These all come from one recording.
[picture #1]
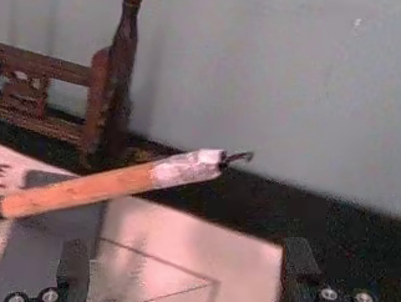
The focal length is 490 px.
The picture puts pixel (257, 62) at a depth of 41.3 cm.
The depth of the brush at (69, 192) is 24.1 cm.
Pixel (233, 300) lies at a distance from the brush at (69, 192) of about 14.0 cm.
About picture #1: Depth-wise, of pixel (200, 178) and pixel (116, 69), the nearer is pixel (200, 178).
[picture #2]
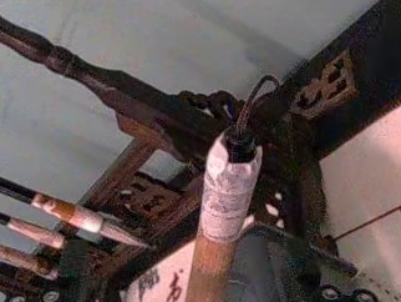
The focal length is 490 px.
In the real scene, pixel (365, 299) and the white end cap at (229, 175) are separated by 5.3 cm, point to point.
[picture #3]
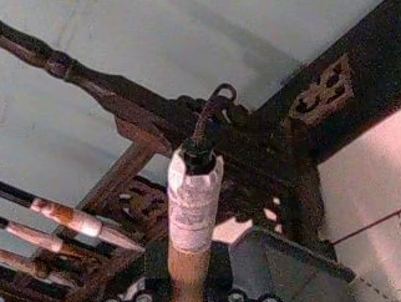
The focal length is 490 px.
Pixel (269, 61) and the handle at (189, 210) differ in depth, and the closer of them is the handle at (189, 210).
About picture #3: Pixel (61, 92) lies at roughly 41.0 cm from the camera.
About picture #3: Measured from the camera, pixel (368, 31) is 31.2 cm away.
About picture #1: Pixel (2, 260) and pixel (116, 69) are 13.6 cm apart.
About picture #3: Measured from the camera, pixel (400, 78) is 26.9 cm away.
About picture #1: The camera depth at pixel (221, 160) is 23.2 cm.
